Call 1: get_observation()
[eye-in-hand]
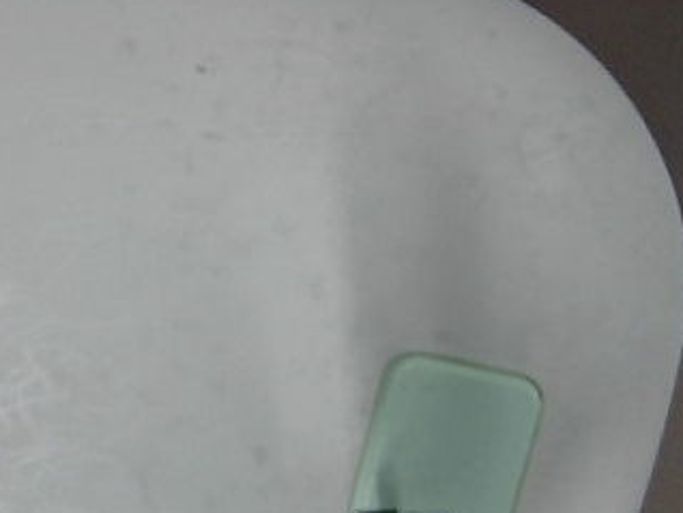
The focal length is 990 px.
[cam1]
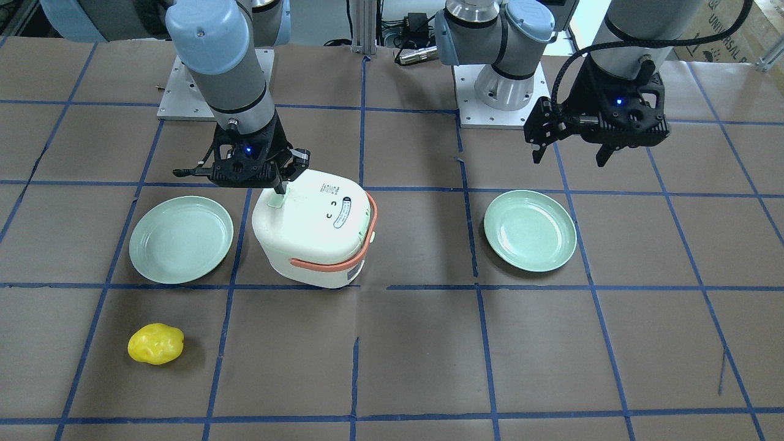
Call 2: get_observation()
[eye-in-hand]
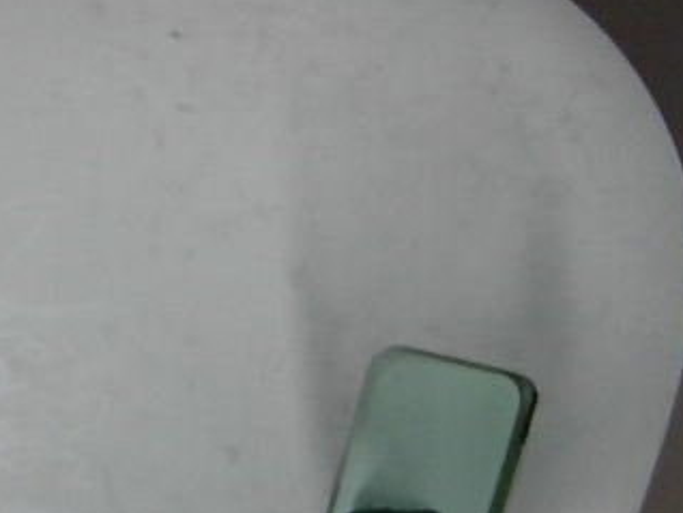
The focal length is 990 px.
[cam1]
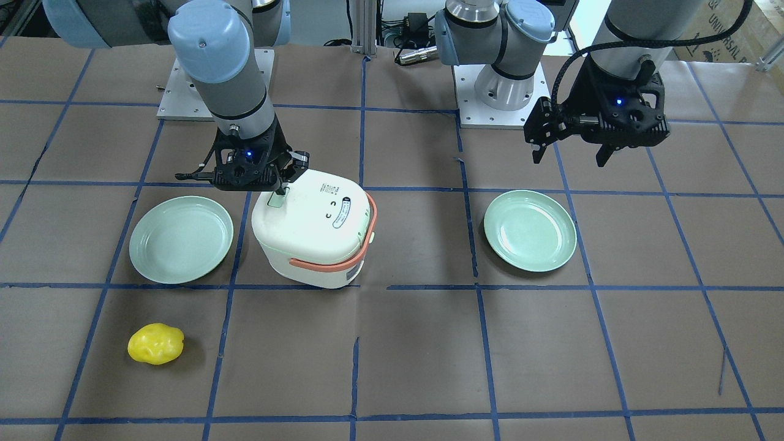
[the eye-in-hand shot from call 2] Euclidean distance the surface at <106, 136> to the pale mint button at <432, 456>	6.6cm.
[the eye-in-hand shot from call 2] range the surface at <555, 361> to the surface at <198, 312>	5.2cm.
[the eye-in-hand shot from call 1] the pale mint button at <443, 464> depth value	16.0cm.
